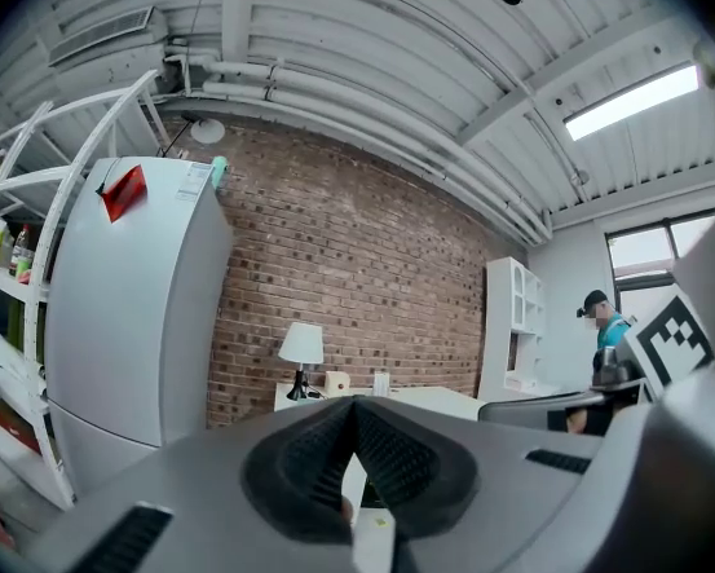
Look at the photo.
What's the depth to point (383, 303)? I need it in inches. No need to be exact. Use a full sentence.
In this image, the depth of point (383, 303) is roughly 49 in.
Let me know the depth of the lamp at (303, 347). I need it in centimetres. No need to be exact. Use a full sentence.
The camera sees the lamp at (303, 347) at a depth of 76 cm.
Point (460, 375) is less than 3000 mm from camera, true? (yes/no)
yes
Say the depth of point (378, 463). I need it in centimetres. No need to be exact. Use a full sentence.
The z-distance from the camera to point (378, 463) is 7 cm.
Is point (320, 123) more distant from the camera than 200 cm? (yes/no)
no
